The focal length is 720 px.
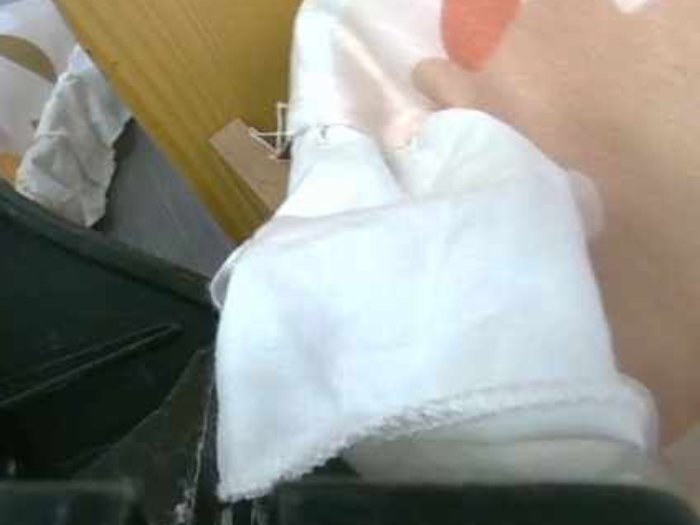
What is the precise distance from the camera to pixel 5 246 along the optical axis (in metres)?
0.133

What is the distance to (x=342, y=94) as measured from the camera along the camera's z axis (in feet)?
0.464

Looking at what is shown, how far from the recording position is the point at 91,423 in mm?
144

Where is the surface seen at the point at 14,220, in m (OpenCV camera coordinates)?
(-0.064, -0.008, 0.129)

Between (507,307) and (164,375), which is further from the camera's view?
(164,375)

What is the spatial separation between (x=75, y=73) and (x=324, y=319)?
0.275 meters

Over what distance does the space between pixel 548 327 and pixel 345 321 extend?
23mm

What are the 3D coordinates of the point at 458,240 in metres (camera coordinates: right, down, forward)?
(0.013, -0.003, 0.091)

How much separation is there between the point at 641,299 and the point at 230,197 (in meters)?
0.105

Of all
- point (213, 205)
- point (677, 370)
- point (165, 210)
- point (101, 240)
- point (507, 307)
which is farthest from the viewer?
point (165, 210)

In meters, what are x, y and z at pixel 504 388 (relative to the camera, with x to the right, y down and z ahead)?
(0.016, 0.014, 0.080)

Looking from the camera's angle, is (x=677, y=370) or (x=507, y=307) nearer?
(x=507, y=307)

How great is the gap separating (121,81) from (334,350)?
0.313 ft

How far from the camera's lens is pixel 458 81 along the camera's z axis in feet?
0.428

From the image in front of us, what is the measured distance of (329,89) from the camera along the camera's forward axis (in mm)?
142

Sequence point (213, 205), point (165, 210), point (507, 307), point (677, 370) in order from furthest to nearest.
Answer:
point (165, 210) > point (213, 205) > point (677, 370) > point (507, 307)

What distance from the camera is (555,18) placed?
124 millimetres

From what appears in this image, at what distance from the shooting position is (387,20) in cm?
13.7

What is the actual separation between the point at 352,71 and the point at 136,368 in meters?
0.076

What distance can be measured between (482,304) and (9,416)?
0.100 m

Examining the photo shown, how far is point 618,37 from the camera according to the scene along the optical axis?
0.383 feet

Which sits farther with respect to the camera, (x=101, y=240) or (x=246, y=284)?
(x=101, y=240)

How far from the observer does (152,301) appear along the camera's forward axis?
147mm
